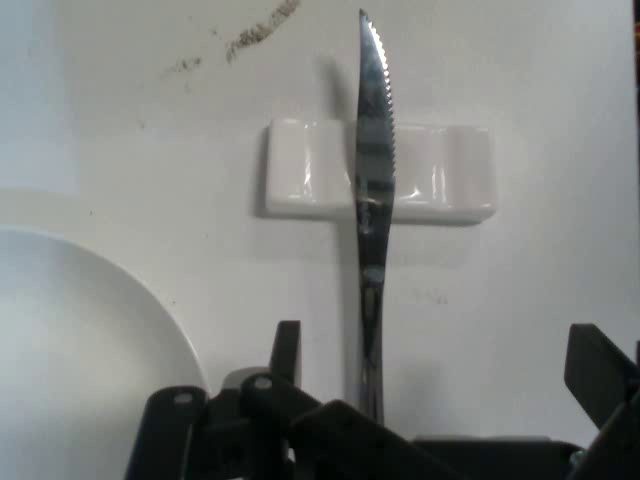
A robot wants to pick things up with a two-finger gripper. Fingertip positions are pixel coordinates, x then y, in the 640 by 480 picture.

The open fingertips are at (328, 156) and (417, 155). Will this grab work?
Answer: Yes

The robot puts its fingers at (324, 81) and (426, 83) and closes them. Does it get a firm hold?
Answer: No

